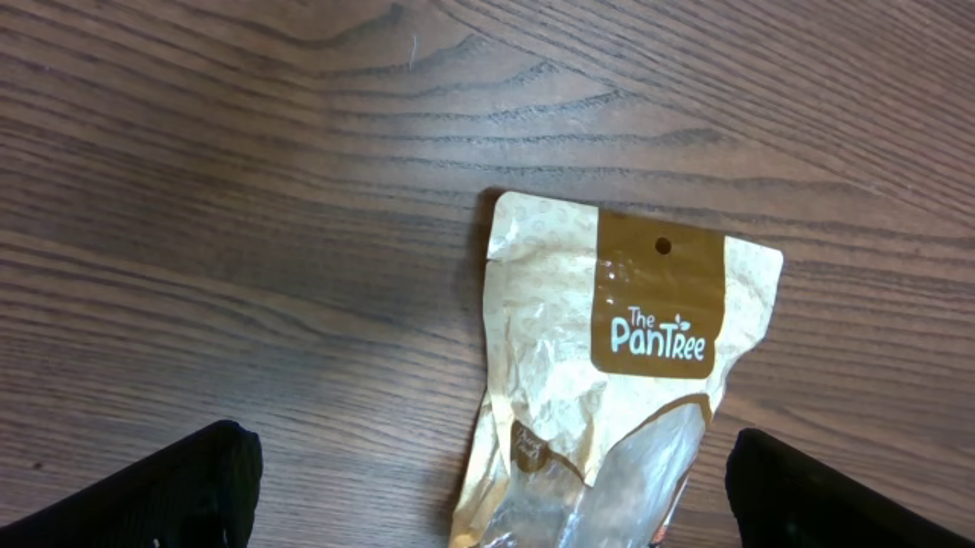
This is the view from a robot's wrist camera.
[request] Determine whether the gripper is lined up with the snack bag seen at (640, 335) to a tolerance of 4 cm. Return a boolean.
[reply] False
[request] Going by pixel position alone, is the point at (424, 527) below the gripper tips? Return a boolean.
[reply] True
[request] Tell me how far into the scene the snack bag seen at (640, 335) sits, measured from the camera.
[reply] 20.2 cm
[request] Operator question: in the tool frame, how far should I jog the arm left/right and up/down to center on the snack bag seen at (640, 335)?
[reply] Right: 6.2 cm; down: 3.9 cm
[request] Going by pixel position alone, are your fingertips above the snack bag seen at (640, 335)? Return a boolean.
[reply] False
